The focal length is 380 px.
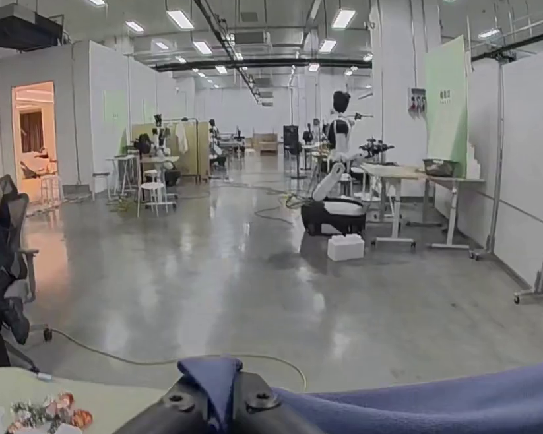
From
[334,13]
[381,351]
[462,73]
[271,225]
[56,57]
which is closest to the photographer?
[381,351]

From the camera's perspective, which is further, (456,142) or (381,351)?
(456,142)

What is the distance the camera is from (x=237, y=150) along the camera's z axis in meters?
6.880

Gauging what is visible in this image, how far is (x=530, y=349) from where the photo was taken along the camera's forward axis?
1763mm

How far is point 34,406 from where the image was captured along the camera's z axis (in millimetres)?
738

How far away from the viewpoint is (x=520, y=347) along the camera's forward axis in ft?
5.931

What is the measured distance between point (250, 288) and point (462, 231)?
2594mm

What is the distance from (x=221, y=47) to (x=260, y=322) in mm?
6124

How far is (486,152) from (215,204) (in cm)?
369.8

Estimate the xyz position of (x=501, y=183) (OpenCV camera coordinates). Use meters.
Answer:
(2.105, -0.299, 3.030)

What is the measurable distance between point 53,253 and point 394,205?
142.12 inches

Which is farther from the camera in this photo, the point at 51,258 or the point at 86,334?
the point at 51,258

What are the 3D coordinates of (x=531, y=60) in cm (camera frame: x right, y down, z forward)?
(203.4, -117.0, 229.1)

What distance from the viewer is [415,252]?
3.502 meters

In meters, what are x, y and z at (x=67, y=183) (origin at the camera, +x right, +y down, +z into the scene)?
(-3.657, -0.607, 6.046)

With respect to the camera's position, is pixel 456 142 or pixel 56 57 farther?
pixel 56 57

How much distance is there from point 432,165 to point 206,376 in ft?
12.505

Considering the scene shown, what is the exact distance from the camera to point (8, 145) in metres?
5.805

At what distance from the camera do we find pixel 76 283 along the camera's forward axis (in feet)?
8.904

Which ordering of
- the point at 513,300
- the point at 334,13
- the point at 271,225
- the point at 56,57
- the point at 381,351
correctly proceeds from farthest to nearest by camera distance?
the point at 334,13, the point at 56,57, the point at 271,225, the point at 513,300, the point at 381,351

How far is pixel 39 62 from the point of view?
5619mm

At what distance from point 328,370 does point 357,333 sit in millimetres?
424

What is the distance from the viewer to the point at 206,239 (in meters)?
3.923
